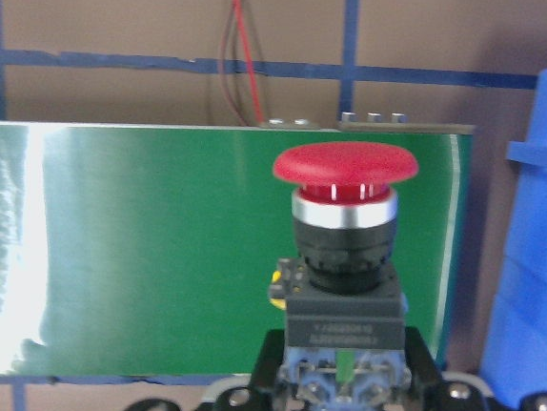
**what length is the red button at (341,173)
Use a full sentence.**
Based on the photo, the length of the red button at (341,173) is estimated at 4.1 cm.

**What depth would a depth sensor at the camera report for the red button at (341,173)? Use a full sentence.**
The estimated depth of the red button at (341,173) from the camera is 11.8 cm.

